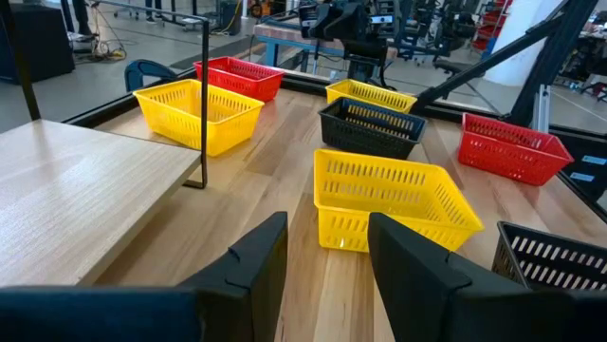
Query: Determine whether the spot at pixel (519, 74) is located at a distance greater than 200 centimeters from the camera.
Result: yes
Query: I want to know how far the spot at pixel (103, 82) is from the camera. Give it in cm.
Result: Estimated at 281.5 centimeters.
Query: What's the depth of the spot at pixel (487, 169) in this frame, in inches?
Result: Looks like 19.3 inches.
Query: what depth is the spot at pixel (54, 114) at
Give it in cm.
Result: About 214.9 centimeters from the camera.
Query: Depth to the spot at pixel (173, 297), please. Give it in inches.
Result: Around 1.3 inches.
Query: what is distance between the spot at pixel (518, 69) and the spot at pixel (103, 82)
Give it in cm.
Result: Estimated: 444.9 centimeters.
